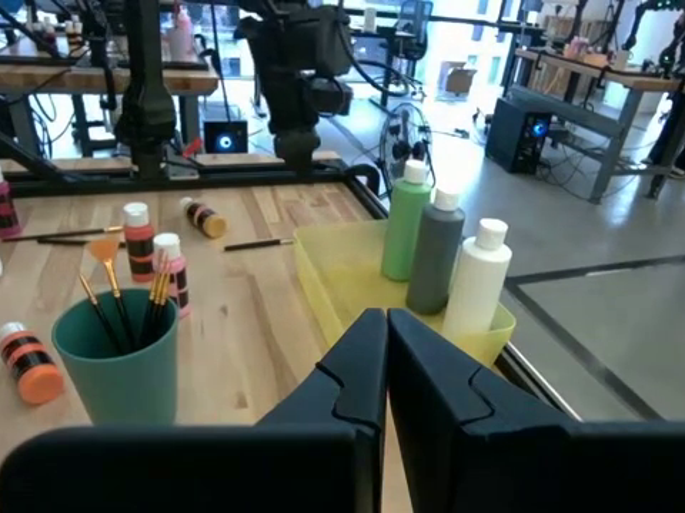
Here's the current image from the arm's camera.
What's the front-to-back distance from the spot at pixel x=37, y=386 to the spot at pixel x=630, y=117, relative to the camera? Report lengths in meters.
Answer: Roughly 2.48 m
Give me the range from the camera to the spot at pixel x=684, y=54. Report lengths in meters.
Answer: Roughly 2.99 m
Tell me the distance between the camera and the spot at pixel x=417, y=39. Report lengths in meters.
Answer: Roughly 4.83 m
the depth at the spot at pixel x=570, y=109? Report lengths in meters.
Answer: Roughly 3.22 m
